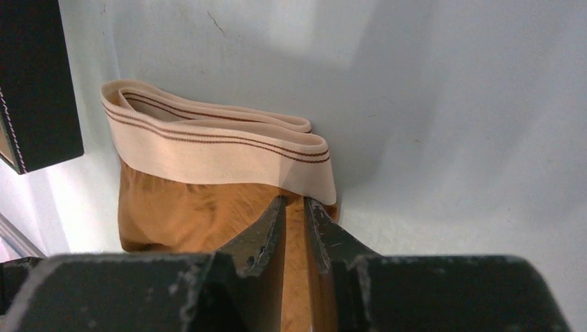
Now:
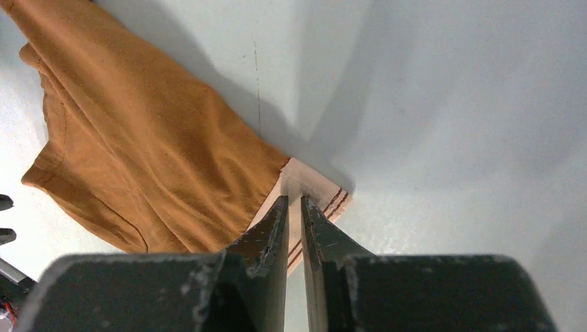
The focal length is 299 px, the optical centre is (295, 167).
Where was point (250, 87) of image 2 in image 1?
hidden
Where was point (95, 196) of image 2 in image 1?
hidden
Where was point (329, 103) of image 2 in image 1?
hidden
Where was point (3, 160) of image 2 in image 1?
[90, 219]
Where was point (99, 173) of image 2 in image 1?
hidden
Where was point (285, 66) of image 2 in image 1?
[362, 230]
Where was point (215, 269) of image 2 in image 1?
on the gripper
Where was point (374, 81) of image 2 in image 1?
hidden
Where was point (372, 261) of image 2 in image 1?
on the gripper
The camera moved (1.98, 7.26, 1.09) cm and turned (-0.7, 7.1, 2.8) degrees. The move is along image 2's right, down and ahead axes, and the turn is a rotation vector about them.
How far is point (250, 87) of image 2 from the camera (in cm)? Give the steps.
Same point in image 1: hidden, so can't triangulate
Estimated depth: about 14.5 cm
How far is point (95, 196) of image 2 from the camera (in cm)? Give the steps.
Same point in image 1: hidden, so can't triangulate
Estimated depth: about 23.1 cm
